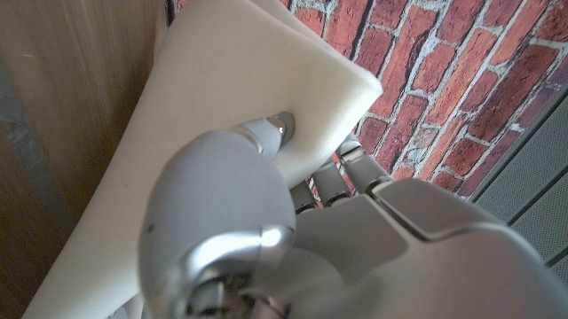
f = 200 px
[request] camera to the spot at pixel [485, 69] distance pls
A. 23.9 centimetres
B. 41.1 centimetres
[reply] B
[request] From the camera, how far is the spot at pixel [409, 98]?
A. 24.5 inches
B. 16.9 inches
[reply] B
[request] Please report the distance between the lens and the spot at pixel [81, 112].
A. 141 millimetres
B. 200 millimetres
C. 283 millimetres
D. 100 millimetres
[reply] B
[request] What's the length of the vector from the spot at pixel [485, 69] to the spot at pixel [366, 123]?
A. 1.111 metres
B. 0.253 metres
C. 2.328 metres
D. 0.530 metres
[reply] B
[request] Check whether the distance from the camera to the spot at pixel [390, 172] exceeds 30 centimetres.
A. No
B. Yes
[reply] B
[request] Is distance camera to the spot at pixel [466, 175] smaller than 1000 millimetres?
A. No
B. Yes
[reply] B
